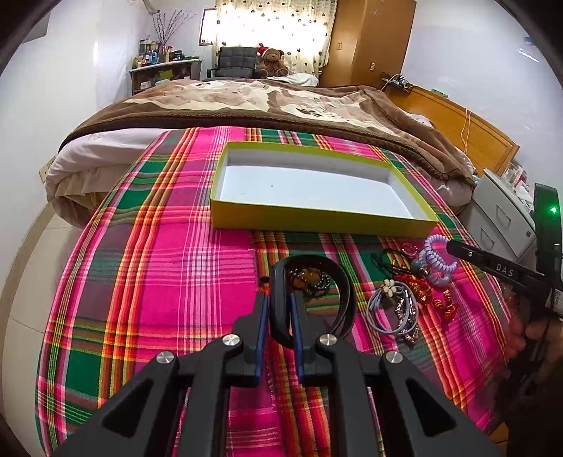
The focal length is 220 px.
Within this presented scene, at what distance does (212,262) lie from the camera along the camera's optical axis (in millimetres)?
180

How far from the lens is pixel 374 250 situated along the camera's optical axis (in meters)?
0.221

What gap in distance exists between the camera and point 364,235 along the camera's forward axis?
9.21 inches

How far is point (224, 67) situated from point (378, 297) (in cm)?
264.0

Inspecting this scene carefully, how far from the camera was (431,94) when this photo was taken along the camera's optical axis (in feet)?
3.594

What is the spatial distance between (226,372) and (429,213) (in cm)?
30.2

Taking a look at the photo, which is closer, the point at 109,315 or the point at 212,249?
the point at 109,315

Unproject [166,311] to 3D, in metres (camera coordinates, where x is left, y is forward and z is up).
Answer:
(0.085, 0.142, -0.053)

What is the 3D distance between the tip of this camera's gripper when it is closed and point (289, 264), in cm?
2.8

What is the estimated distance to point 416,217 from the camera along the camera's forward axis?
27.2cm

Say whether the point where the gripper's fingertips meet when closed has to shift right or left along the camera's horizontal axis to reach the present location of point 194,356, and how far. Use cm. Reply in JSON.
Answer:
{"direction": "left", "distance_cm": 3.1}

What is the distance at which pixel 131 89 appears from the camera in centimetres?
145.4

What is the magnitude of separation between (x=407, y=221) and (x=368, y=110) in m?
1.457

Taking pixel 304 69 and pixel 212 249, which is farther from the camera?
pixel 304 69

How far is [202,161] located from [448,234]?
0.406m

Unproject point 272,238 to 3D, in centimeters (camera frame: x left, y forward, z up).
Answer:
(0.6, 21.0, 0.4)

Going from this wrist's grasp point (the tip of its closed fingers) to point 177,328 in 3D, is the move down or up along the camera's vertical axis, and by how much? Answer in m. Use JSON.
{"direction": "down", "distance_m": 0.028}

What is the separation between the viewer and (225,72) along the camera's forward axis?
1777 mm

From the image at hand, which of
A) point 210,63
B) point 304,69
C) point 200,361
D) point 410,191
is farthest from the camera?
point 304,69

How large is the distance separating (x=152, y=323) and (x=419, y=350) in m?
0.222

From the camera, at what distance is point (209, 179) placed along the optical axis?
26.5cm

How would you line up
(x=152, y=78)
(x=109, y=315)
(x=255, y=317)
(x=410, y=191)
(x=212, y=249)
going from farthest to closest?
(x=152, y=78) > (x=410, y=191) > (x=212, y=249) > (x=109, y=315) > (x=255, y=317)

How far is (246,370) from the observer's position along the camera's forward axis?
0.208 ft

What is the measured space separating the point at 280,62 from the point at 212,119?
2200mm

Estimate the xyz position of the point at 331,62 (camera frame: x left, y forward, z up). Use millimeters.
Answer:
(-601, 1753, 2021)

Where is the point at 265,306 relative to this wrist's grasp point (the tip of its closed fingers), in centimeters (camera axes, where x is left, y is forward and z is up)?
(0.6, -2.5, 0.2)

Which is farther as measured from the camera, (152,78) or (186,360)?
(152,78)
